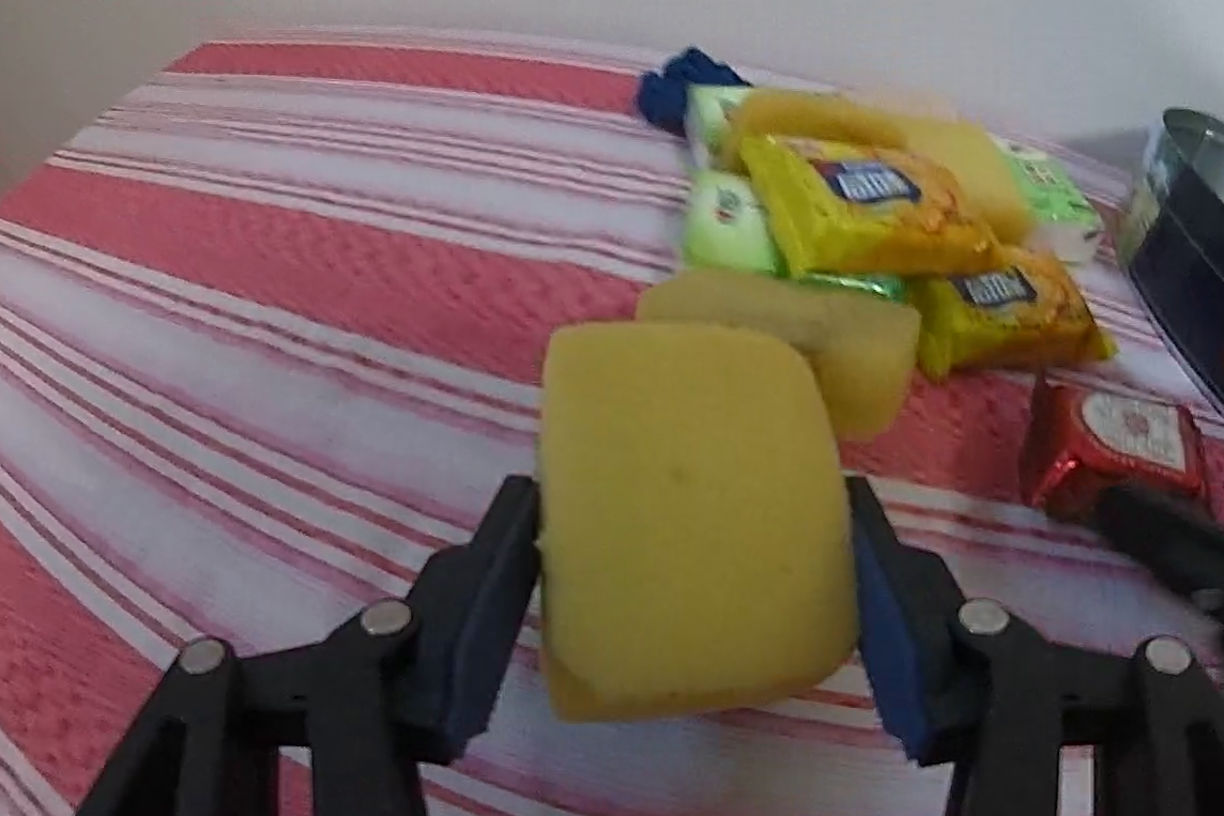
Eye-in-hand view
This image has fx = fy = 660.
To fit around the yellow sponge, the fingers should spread 2.0 inches.
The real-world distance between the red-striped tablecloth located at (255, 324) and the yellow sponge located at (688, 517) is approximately 6.8 inches.
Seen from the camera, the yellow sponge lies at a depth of 4.0 inches.
